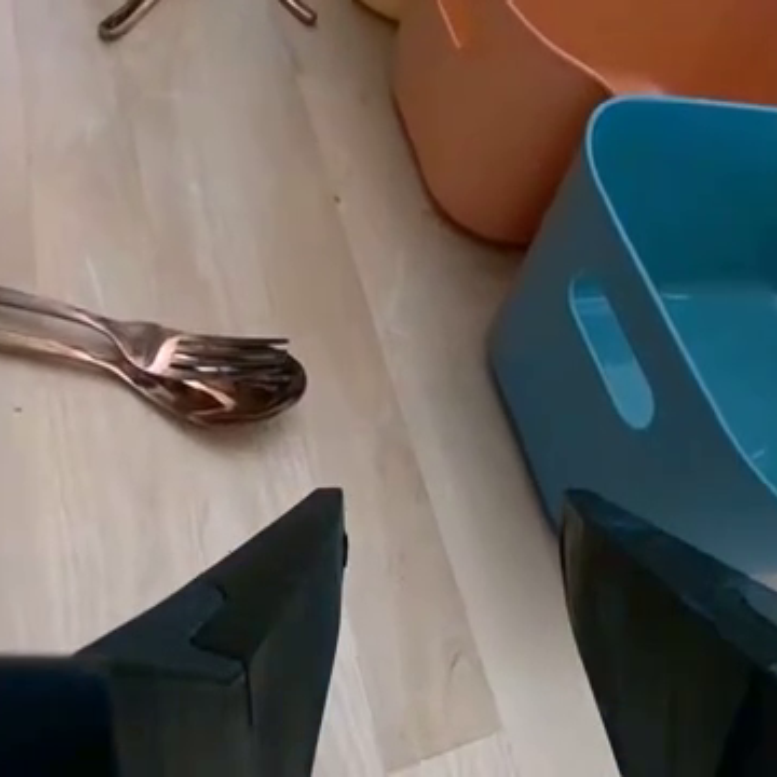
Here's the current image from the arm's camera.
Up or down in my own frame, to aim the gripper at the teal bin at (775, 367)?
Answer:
down
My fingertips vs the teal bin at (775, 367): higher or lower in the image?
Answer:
lower
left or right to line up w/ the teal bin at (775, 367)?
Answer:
right
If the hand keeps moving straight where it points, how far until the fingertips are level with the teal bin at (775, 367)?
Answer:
0.284 meters
